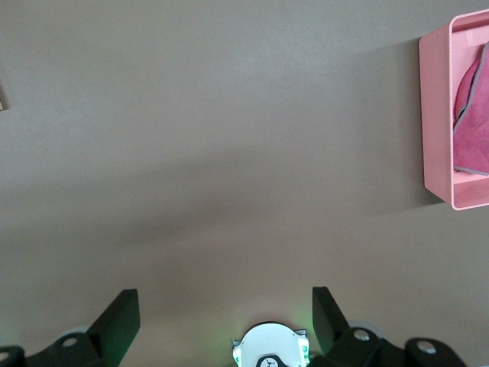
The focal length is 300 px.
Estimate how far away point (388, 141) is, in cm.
59.5
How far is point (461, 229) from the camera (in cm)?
64.6
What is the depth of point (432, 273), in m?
0.675
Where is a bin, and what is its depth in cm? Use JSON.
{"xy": [435, 115], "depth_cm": 52.7}
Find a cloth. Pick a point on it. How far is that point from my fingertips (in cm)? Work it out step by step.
Where the fingertips would meet: at (226, 292), depth ≈ 16.4 cm
Cloth: at (474, 123), depth ≈ 56.4 cm
Forward = object depth - fingertip depth = 56.4 - 16.4 = 40.0 cm
Right of the fingertips ≈ 45.0 cm
Down from the fingertips ≈ -17.8 cm
Total distance = sqrt(forward^2 + right^2 + down^2) = sqrt(40.0^2 + 45.0^2 + (-17.8)^2) = 62.8 cm
